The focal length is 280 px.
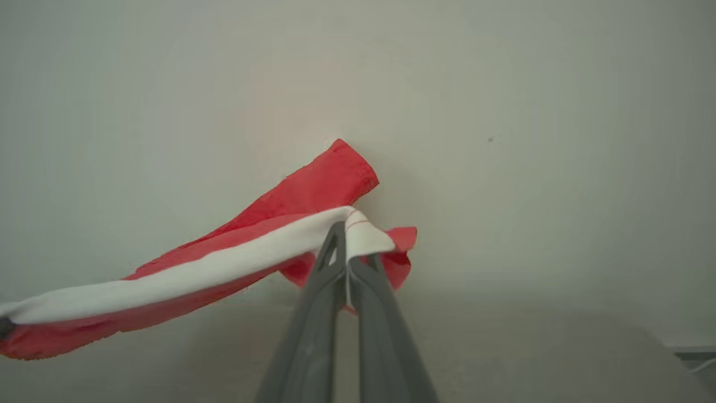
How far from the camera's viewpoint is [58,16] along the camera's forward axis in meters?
0.304
